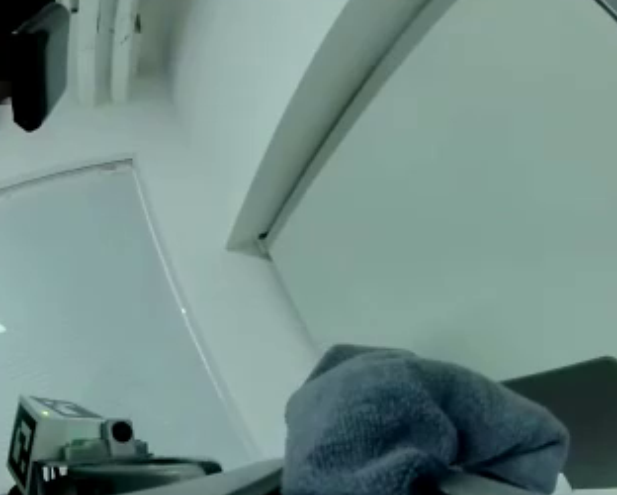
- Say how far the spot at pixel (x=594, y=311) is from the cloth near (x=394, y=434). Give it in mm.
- ~580 millimeters.
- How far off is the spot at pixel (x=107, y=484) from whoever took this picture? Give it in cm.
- ~13.3 centimeters.
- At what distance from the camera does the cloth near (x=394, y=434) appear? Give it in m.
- ~0.072 meters.
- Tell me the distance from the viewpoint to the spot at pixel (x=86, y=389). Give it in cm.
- ~83.6 centimeters.
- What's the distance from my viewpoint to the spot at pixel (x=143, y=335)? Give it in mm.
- ~986 millimeters.
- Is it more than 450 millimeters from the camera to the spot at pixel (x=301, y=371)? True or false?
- True.
